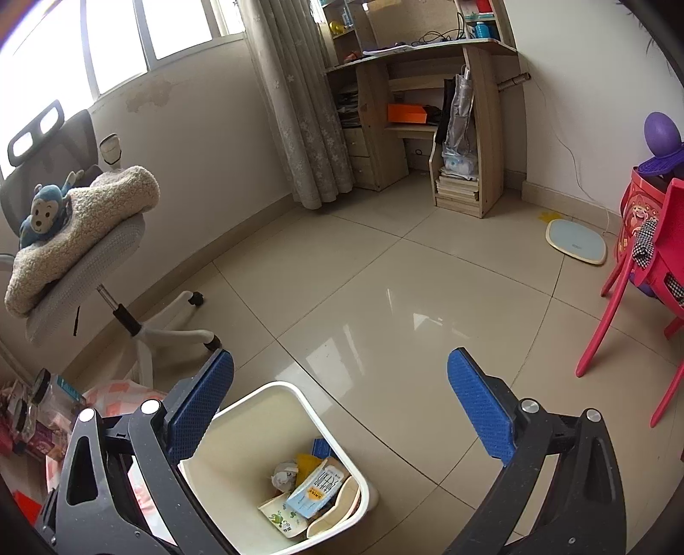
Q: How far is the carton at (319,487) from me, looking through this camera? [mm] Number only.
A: 334
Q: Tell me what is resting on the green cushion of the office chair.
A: The cushion is cream, not green; a blue plush toy is on it.
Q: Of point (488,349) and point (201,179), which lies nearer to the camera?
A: point (488,349)
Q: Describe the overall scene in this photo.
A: This is a room with a glossy tiled floor, a wooden desk with shelves in the far corner, and a curtain beside a window. An office chair stands on the left and a bright pinkish-red chair on the right. In the foreground, an open bin with some discarded items sits near the gripper's jaws.
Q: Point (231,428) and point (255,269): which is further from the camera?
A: point (255,269)
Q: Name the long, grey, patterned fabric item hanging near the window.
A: It is a curtain.
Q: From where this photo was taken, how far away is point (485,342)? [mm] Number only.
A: 574
